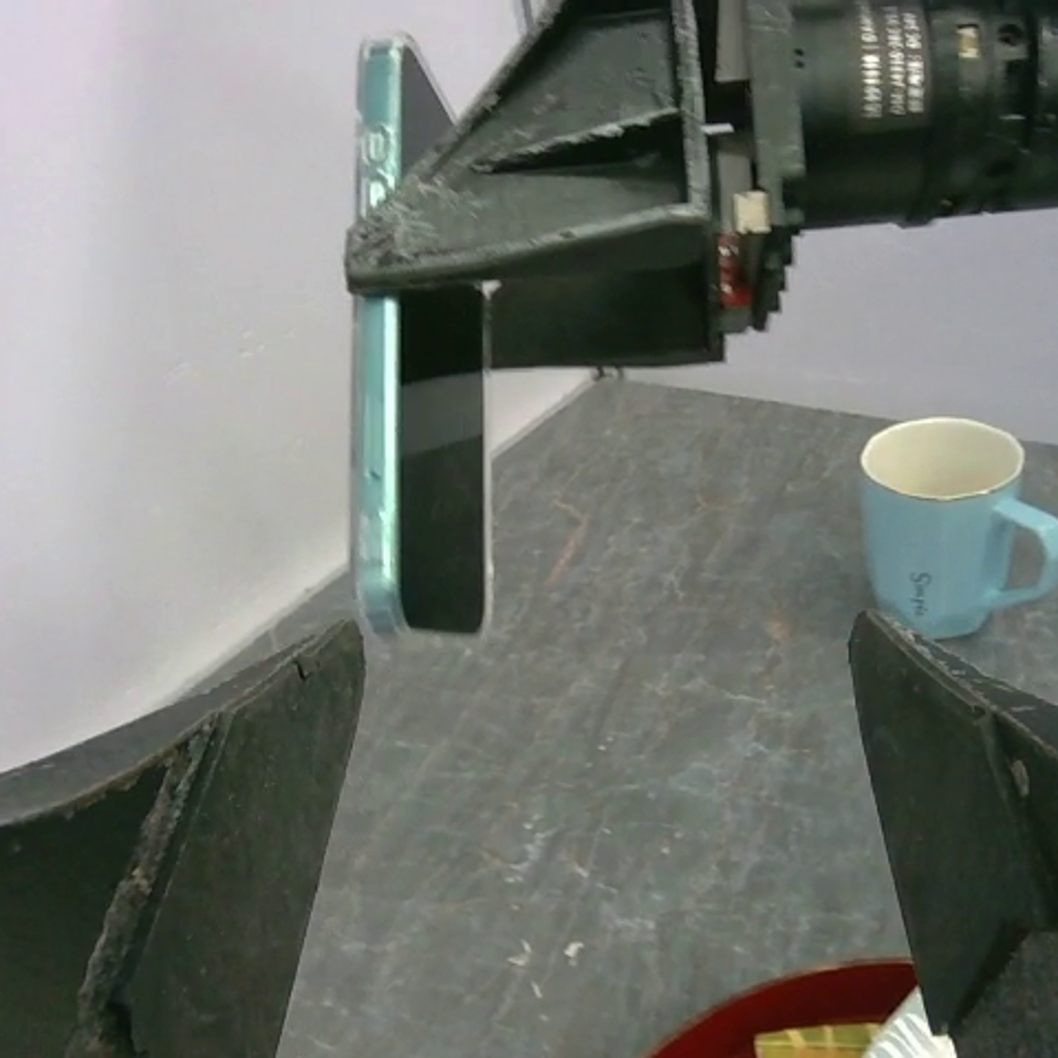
For my depth test, please say which of the phone seen at (422, 574) and the red plate seen at (858, 992) is the farther object. -> the red plate
Do you know how wide the light blue mug seen at (942, 508) is? -> 3.6 inches
Along the viewing direction, how far away is the light blue mug seen at (942, 508)? -> 17.2 inches
Find the distance between the light blue mug seen at (942, 508) and the red plate seen at (858, 992). -> 9.0 inches
